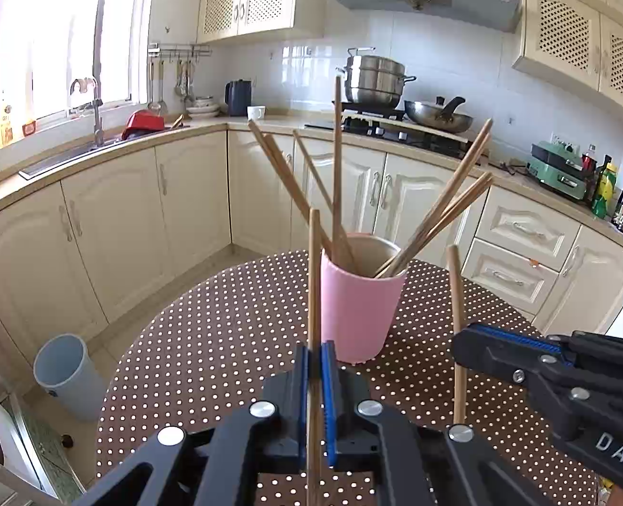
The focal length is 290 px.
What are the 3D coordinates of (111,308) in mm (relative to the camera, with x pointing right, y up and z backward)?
(-882, -224, -1059)

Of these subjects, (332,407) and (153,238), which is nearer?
(332,407)

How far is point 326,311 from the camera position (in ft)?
0.92

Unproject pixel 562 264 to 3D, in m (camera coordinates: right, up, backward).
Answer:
(0.976, -0.019, -0.831)

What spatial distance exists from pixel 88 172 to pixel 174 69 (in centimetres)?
113.1

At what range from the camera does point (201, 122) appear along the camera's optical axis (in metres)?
1.38

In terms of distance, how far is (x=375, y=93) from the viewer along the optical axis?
3.803 feet

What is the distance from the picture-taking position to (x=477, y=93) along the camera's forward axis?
1.17 meters

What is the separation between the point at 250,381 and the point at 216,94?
84.41 inches

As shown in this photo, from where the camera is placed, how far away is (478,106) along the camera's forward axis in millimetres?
1194

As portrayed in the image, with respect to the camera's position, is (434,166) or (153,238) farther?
(153,238)

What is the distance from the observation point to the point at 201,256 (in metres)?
1.51

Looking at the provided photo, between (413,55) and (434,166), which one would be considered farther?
(413,55)

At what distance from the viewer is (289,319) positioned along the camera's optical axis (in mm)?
362

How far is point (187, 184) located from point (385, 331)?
1.25 metres

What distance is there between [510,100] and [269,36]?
1400 millimetres

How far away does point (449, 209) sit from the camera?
22.1 centimetres
